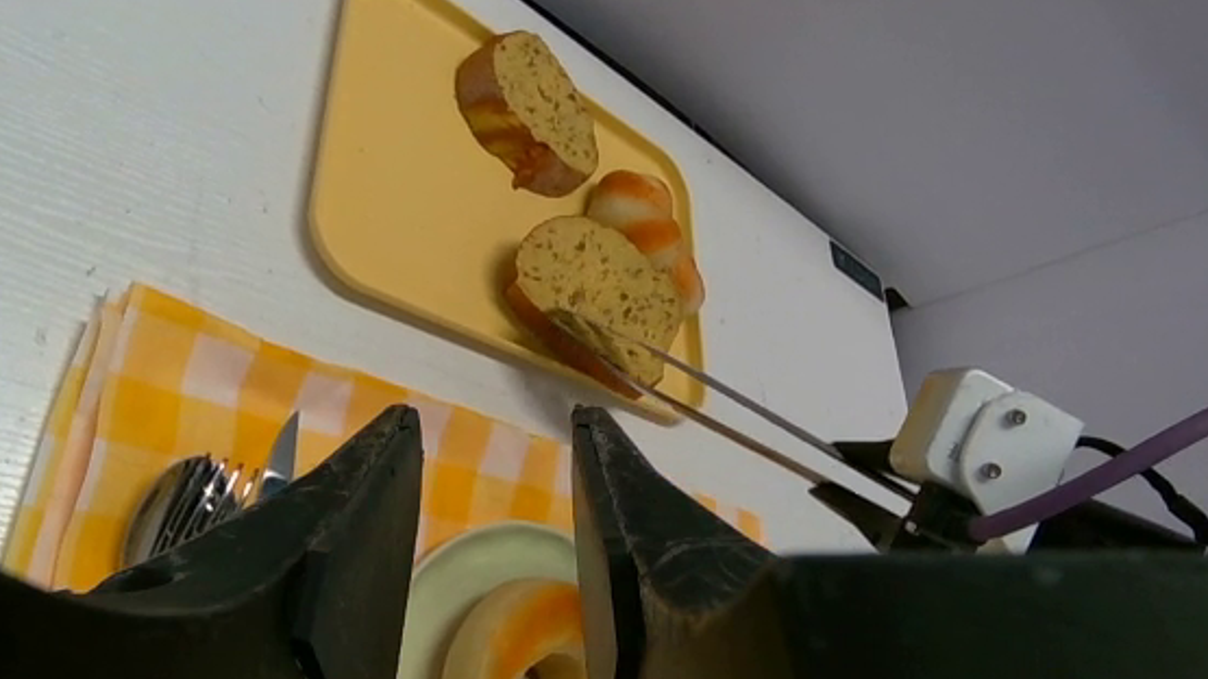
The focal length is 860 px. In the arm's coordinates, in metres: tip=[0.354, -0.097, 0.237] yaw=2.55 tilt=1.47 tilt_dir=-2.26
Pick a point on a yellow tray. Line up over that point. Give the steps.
Yellow tray: pixel (418, 220)
Going straight down, the gripper lands at: (54, 618)
Gap right in the picture ≈ 0.123 m
Gap up in the picture ≈ 0.227 m
Picture right, in the arm's axes = (cos(yaw), sin(yaw)) = (cos(2.55), sin(2.55)) = (-0.830, 0.558)
Picture up, in the arm's axes = (-sin(yaw), cos(yaw)) = (-0.558, -0.830)
Move = gap right · picture right + gap up · picture up = 0.123 · (-0.830, 0.558) + 0.227 · (-0.558, -0.830) = (-0.229, -0.120) m
Goal = tip + move = (0.354, -0.097) + (-0.229, -0.120) = (0.125, -0.217) m
Length of the move = √((-0.229)² + (-0.120)²) = 0.259 m
Lined up already (within 0.02 m)? 0.259 ≥ 0.02, so no
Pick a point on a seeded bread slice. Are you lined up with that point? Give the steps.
Seeded bread slice: pixel (521, 103)
Going straight down, the gripper lands at: (54, 618)
Gap right in the picture ≈ 0.169 m
Gap up in the picture ≈ 0.326 m
Picture right, in the arm's axes = (cos(yaw), sin(yaw)) = (cos(2.55), sin(2.55)) = (-0.830, 0.558)
Picture up, in the arm's axes = (-sin(yaw), cos(yaw)) = (-0.558, -0.830)
Move = gap right · picture right + gap up · picture up = 0.169 · (-0.830, 0.558) + 0.326 · (-0.558, -0.830) = (-0.322, -0.176) m
Goal = tip + move = (0.354, -0.097) + (-0.322, -0.176) = (0.032, -0.273) m
Length of the move = √((-0.322)² + (-0.176)²) = 0.367 m
Lined up (within 0.02 m)? 0.367 ≥ 0.02, so no
